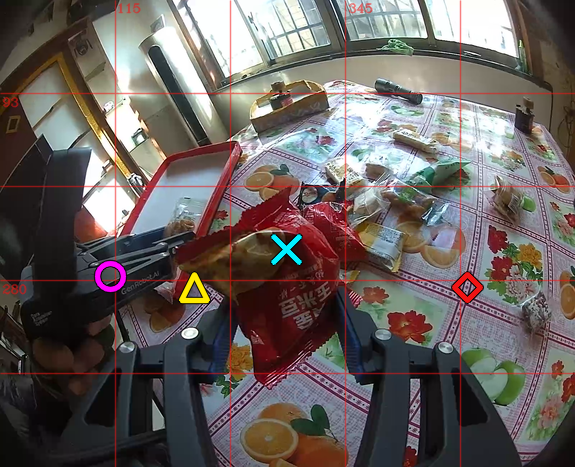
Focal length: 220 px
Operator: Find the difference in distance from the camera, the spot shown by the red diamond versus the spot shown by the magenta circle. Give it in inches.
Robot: 2 inches
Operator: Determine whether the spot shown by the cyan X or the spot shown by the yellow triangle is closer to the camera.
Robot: the spot shown by the cyan X
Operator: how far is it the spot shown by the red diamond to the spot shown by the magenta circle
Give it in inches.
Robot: 11 inches
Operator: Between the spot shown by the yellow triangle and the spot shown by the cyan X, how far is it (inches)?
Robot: 8 inches
